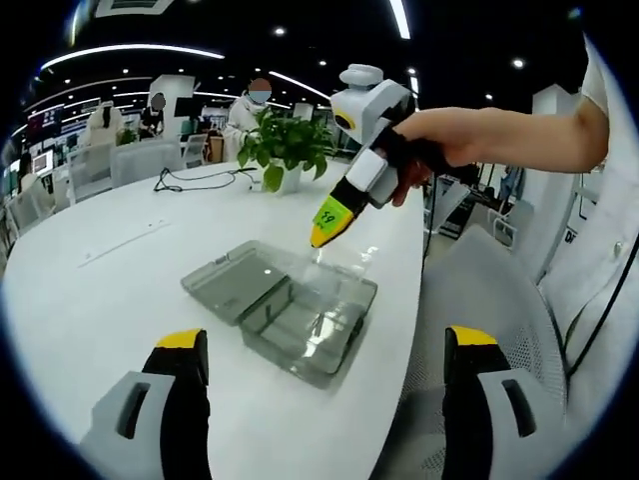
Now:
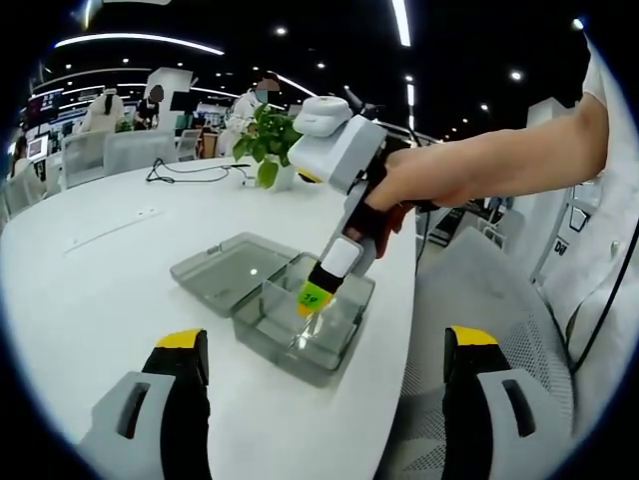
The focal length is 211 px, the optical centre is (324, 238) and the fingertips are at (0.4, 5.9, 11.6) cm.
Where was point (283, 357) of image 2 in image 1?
[287, 362]
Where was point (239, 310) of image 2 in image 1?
[246, 318]
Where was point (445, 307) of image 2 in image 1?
[448, 308]
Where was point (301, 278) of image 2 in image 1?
[306, 283]
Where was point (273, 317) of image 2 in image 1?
[279, 323]
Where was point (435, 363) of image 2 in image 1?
[437, 365]
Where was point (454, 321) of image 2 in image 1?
[456, 321]
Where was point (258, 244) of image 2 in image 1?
[264, 252]
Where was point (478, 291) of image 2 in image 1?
[482, 292]
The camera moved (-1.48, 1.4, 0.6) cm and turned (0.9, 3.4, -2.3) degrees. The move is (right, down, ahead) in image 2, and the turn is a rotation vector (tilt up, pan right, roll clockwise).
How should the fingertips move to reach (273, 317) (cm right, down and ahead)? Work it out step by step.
Match in image 1: (279, 323)
Lens distortion: small
Without the rotation = (279, 323) rotated by (-0.9, -3.4, 2.3) degrees = (262, 326)
Disparity in x = 262 - 273 = -11 px
Pixels from centre = 262 - 324 = -62 px
Depth = (focal length * move right - pixels from centre * move ahead) / disparity = (211 * (-1.48) - (-62) * 0.6) / (-11) = (-312.28 - (-37.2)) / (-11) = -275.08 / (-11) = 25.0 cm
Right of the camera: about -6.5 cm
Down from the camera: about 10.0 cm
From the fingertips = (right, down, depth) - fingertips = (-6.5, 10.0, 25.0) - (0.4, 5.9, 11.6) = (-6.9, 4.1, 13.4) cm
Would the fingertips close on that exact spot? no
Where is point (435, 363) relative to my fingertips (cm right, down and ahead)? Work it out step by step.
Match in image 1: (437, 365)
Lens distortion: noticeable, but triangulation still works here
Without the rotation = (437, 365) rotated by (-0.9, -3.4, 2.3) degrees = (417, 370)
Disparity in x = 417 - 435 = -18 px
Pixels from centre = 417 - 324 = 93 px
Depth = (focal length * move right - pixels from centre * move ahead) / disparity = (211 * (-1.48) - 93 * 0.6) / (-18) = (-312.28 - 55.8) / (-18) = -368.08 / (-18) = 20.4 cm
Right of the camera: about 14.1 cm
Down from the camera: about 15.7 cm
From the fingertips = (right, down, depth) - fingertips = (14.1, 15.7, 20.4) - (0.4, 5.9, 11.6) = (13.7, 9.8, 8.8) cm
Would the fingertips close on that exact spot? no
